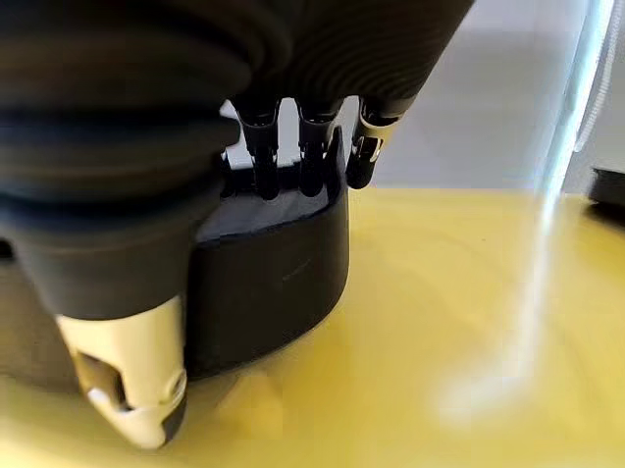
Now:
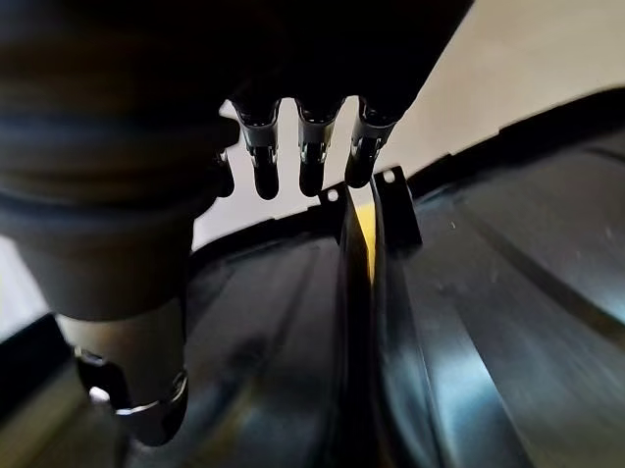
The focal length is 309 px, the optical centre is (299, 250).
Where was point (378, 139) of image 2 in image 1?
on the gripper
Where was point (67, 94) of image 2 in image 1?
on the gripper
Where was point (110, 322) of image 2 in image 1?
on the gripper
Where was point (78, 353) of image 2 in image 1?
on the gripper
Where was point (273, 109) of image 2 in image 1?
on the gripper
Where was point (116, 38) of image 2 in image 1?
on the gripper
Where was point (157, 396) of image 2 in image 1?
on the gripper
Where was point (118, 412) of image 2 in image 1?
on the gripper
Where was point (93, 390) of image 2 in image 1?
on the gripper
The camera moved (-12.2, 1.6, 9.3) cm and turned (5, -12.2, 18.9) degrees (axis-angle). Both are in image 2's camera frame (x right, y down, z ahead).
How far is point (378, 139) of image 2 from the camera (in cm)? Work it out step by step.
Match in image 1: it moves with the camera, so can't triangulate
Depth by eye ≈ 12.4 cm
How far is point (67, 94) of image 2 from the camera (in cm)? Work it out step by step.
Match in image 1: it moves with the camera, so can't triangulate
Depth by eye ≈ 4.1 cm
